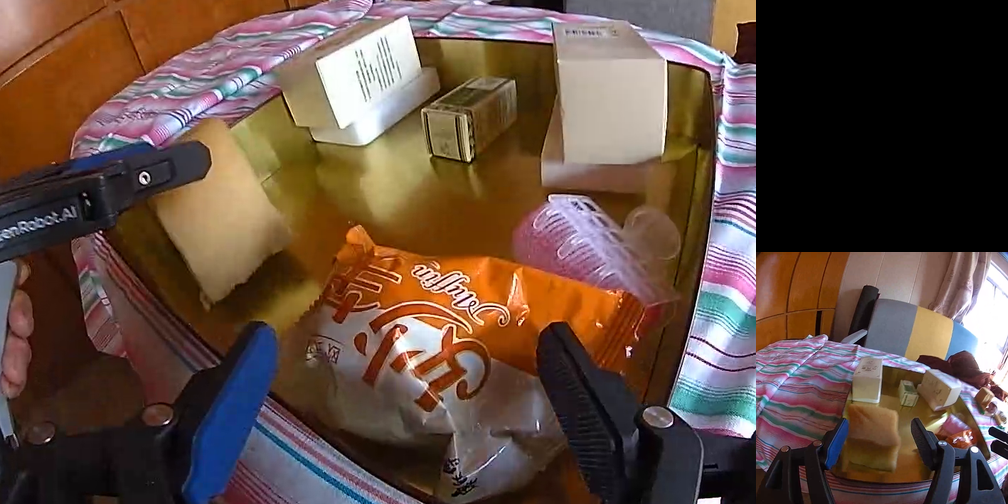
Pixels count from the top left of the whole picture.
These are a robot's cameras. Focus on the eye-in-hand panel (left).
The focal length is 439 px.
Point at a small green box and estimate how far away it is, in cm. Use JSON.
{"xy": [468, 118], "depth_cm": 24.4}
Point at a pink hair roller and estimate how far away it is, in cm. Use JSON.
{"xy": [579, 243], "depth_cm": 15.2}
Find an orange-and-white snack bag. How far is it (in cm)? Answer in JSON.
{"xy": [428, 334], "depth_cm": 11.6}
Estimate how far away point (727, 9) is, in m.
0.659
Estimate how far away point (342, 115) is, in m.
0.285
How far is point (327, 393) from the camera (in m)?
0.123
